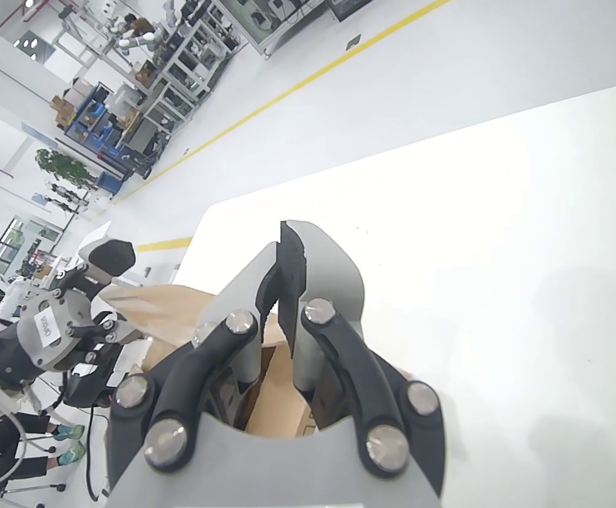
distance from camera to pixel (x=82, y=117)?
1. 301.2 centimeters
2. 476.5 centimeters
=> 2.
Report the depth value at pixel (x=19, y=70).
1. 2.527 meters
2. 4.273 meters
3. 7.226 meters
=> 2.
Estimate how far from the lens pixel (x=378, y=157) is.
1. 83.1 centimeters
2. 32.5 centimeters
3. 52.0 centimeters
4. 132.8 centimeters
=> 3.
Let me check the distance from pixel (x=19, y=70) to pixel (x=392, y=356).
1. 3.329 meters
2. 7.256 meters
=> 2.
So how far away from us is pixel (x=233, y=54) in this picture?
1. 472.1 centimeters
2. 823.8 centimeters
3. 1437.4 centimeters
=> 1.
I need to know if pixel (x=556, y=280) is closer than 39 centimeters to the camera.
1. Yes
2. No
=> 1.
